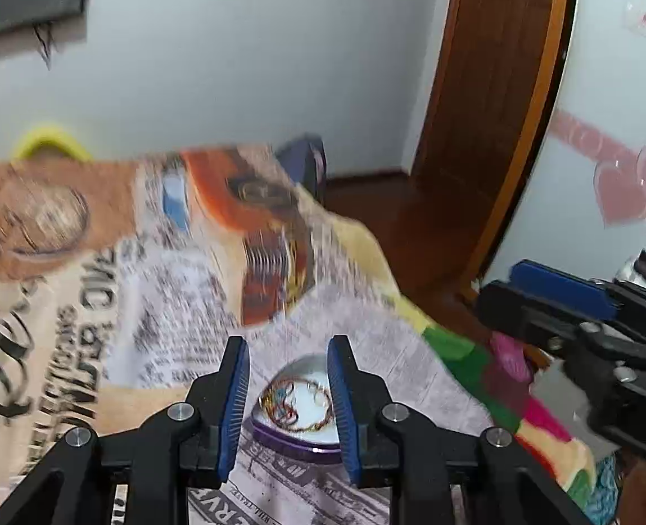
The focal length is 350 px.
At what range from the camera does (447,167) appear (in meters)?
1.996

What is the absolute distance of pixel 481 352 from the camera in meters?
0.394

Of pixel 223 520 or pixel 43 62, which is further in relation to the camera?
pixel 43 62

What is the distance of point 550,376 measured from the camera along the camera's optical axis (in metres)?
0.760

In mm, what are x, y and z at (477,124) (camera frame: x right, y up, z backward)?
(898, 777, -1724)

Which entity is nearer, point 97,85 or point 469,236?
point 97,85

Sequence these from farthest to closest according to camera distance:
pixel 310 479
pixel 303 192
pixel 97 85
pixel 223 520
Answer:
pixel 97 85, pixel 303 192, pixel 310 479, pixel 223 520

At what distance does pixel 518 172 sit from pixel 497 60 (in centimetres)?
95.2

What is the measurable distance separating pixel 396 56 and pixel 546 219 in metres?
1.285

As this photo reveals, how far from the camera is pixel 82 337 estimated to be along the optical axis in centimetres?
29.4

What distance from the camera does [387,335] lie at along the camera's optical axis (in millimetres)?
393

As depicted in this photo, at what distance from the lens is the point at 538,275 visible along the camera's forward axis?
14.5cm

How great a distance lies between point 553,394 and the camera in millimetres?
743

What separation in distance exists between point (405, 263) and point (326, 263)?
1.153m

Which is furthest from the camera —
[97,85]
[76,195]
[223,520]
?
[97,85]

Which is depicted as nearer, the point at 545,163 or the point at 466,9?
the point at 545,163

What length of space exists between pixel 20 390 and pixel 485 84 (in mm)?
2144

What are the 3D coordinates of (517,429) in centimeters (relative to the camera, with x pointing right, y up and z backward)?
(21.1, -17.5, -29.4)

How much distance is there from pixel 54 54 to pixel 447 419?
1478mm

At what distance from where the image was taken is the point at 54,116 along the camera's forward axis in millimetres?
922

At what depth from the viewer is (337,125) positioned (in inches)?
70.24

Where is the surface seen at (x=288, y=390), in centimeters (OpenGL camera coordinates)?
(-3.0, -11.6, -29.6)

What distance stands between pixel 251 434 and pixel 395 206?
1.921 meters
